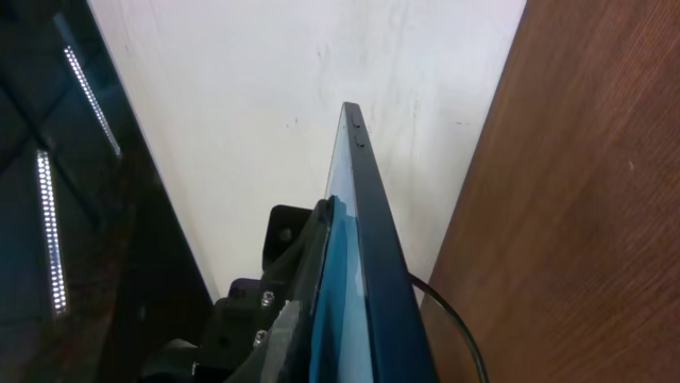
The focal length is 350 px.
Measured from the camera, the closer of the point at (653, 240) and the point at (322, 61) is the point at (653, 240).
The distance from the camera to the point at (67, 165) exceeds that to the point at (413, 203) by 137.9cm.
Between the point at (402, 152) and the point at (661, 340), the nearer to the camera turns out to be the point at (661, 340).
The estimated depth of the point at (625, 57) from the camera is 24.9cm.
distance from the point at (402, 152) to the point at (653, 240) is roughly 24.6cm
The real-world distance between the point at (661, 340) and the point at (67, 165) is approximately 237.0cm.
